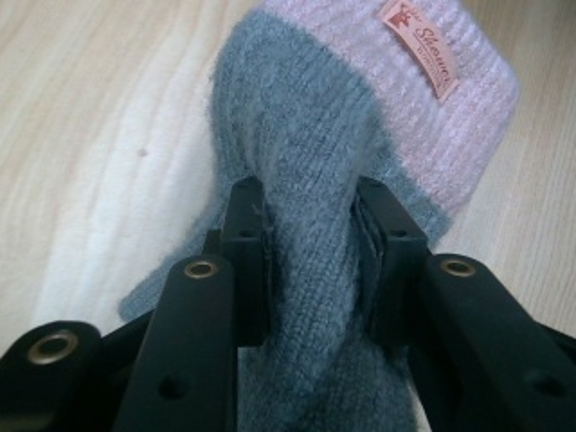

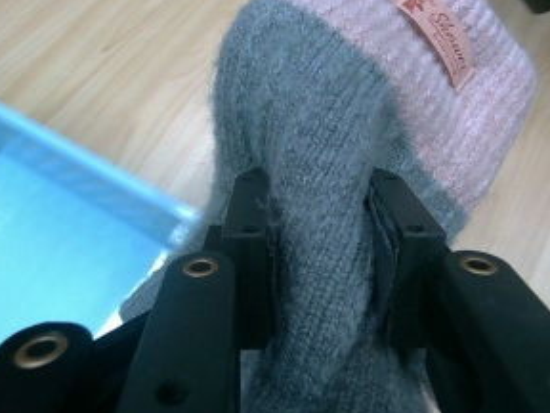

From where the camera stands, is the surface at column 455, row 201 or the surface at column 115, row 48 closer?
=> the surface at column 455, row 201
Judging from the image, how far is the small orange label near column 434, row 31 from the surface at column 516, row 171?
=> 0.195 metres
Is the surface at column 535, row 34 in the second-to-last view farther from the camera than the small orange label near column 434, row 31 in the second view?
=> yes
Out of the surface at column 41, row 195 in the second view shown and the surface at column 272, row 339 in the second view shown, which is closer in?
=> the surface at column 272, row 339 in the second view shown
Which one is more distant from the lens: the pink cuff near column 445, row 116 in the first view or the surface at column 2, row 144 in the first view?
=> the surface at column 2, row 144 in the first view
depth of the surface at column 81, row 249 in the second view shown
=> 0.260 metres
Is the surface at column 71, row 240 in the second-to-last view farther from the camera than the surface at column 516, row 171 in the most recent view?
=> no
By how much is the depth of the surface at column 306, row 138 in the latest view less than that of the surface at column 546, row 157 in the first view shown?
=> 0.091 metres
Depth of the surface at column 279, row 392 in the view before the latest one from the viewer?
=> 0.089 metres
